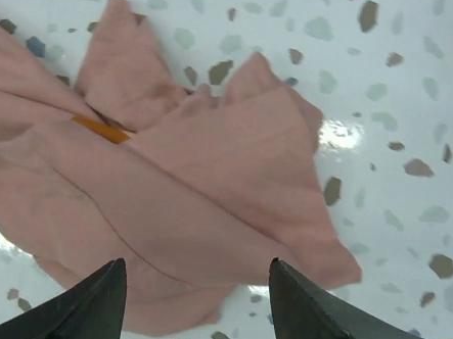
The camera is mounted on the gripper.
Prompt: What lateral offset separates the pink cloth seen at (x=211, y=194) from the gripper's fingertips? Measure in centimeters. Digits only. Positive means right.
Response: 0.8

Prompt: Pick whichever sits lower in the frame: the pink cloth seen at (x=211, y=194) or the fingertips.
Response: the fingertips

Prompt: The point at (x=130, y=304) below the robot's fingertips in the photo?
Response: yes

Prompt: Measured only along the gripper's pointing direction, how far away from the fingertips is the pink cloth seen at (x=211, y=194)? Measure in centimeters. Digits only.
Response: 8.8

